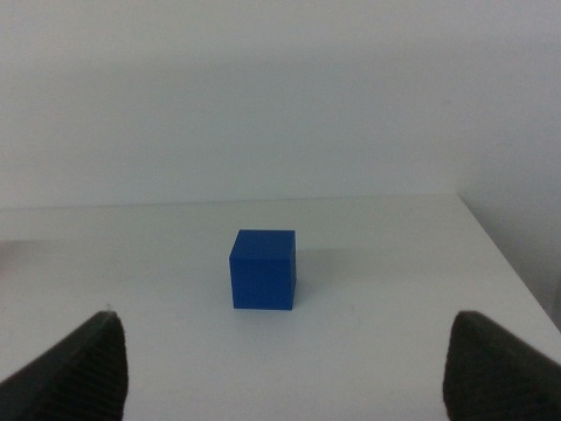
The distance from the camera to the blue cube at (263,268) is forty-three centimetres.
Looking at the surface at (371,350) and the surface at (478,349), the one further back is the surface at (371,350).
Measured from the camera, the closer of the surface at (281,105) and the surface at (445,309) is the surface at (445,309).
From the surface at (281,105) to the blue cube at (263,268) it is twenty-five centimetres.
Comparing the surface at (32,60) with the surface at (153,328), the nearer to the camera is the surface at (153,328).
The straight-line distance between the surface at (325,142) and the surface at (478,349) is fifty-three centimetres.
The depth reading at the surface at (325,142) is sixty-three centimetres.
